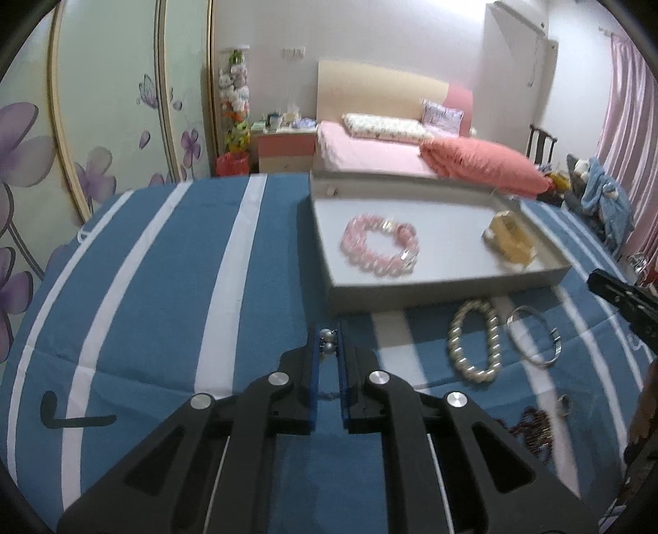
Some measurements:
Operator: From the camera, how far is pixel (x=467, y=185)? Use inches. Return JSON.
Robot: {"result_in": 14.1}
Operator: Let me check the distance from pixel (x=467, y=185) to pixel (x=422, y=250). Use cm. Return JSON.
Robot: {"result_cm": 19.8}
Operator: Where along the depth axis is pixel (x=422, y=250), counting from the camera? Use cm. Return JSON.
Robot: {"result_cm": 26.3}
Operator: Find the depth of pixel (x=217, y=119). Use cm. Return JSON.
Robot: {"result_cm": 168.3}
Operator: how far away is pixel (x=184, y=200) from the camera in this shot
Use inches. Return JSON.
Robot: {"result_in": 12.7}
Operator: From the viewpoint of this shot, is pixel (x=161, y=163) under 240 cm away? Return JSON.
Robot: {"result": true}
